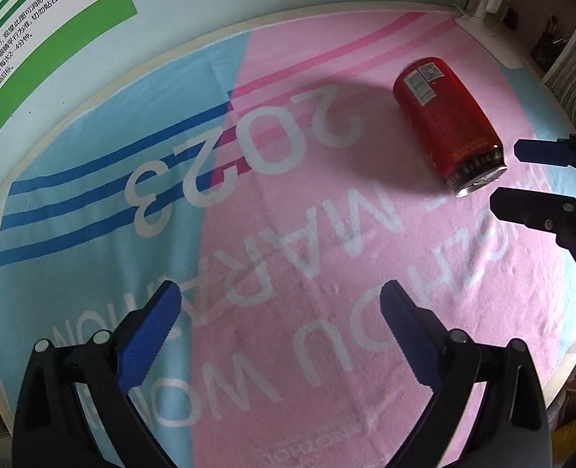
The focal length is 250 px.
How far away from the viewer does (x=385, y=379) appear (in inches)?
5.98

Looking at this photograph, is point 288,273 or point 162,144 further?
point 162,144

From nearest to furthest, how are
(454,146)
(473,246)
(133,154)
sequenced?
(454,146) < (473,246) < (133,154)

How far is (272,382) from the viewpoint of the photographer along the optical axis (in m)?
0.155

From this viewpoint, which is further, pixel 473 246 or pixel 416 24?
pixel 416 24

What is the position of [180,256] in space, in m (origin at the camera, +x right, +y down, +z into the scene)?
(-0.081, 0.018, 0.178)

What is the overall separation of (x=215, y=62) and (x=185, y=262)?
22.6 centimetres

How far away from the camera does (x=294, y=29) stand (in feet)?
0.793

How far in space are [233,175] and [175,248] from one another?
2.93 inches

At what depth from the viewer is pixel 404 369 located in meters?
0.153

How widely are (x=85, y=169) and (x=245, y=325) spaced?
0.240 m

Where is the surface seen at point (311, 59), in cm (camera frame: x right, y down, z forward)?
(2.7, -19.0, 22.4)

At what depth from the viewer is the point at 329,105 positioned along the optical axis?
207 mm

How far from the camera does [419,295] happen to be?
165 mm

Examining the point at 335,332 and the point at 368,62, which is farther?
the point at 368,62

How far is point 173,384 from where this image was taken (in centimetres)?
15.2

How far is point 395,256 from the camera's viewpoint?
0.568 ft

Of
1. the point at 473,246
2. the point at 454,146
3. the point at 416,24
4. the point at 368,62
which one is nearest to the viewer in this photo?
the point at 454,146

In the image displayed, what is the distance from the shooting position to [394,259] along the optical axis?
0.173 metres

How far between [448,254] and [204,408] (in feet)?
0.743

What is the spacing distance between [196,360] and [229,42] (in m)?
0.342

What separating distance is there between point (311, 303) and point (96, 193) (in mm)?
227

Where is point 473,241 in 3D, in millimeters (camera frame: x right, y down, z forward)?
(160, 9, 172)
